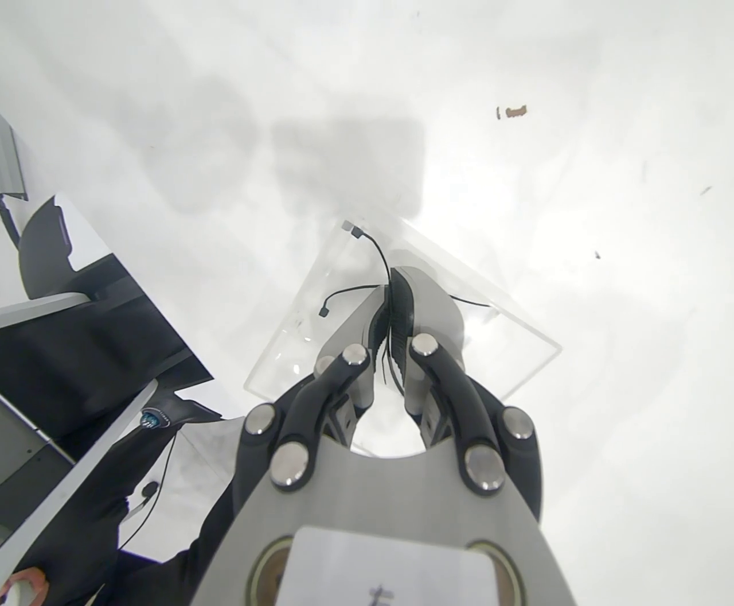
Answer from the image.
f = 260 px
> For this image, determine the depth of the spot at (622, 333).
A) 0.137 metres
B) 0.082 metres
A)
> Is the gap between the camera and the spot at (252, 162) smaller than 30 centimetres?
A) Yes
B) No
A)
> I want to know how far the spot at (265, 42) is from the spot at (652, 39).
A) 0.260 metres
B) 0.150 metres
B)
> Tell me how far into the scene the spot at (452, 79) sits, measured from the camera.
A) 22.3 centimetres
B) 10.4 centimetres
B)
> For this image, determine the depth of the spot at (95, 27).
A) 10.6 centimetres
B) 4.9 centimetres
A)
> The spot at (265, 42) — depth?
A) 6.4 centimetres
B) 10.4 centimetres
B)
